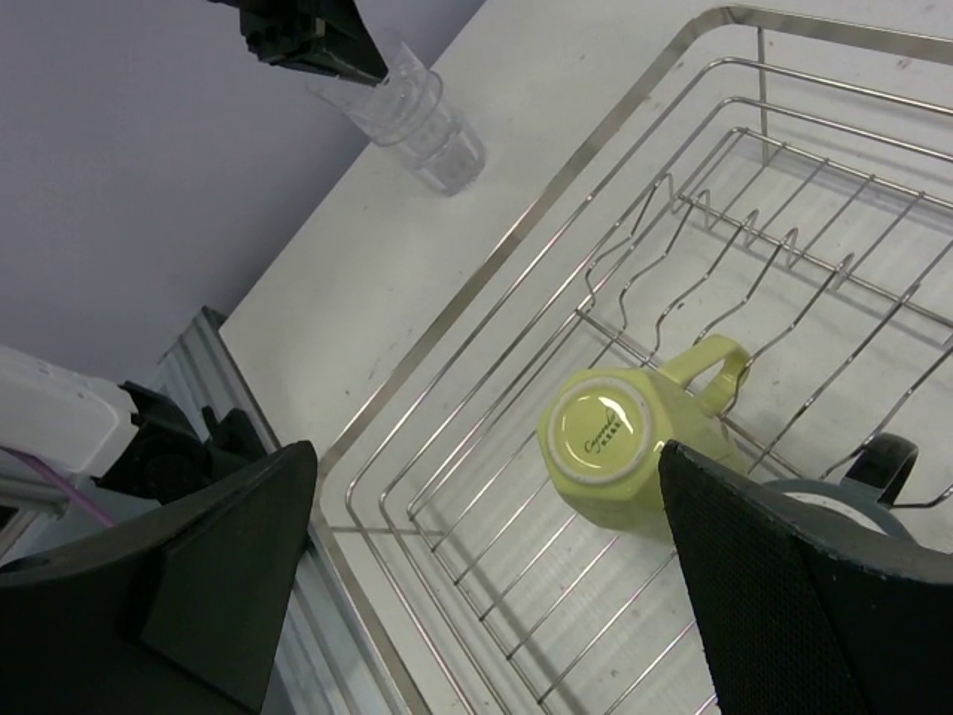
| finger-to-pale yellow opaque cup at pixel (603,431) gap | 11 cm |
